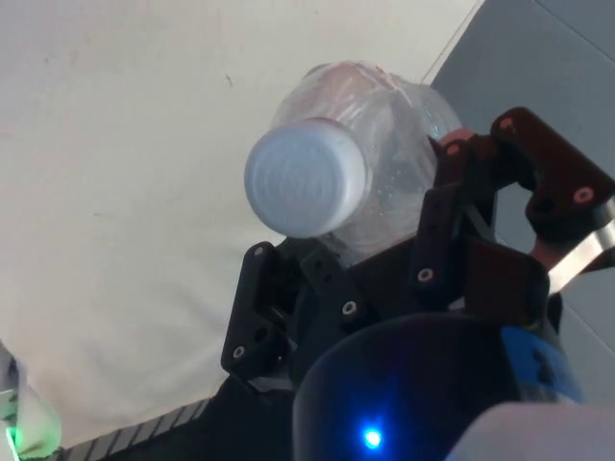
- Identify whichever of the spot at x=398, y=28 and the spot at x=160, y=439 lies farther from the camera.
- the spot at x=160, y=439
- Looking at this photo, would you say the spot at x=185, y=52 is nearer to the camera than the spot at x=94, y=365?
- yes
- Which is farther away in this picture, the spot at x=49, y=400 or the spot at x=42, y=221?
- the spot at x=49, y=400
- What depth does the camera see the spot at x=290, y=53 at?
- 19.6 inches
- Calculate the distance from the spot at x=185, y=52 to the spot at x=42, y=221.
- 7.0 inches
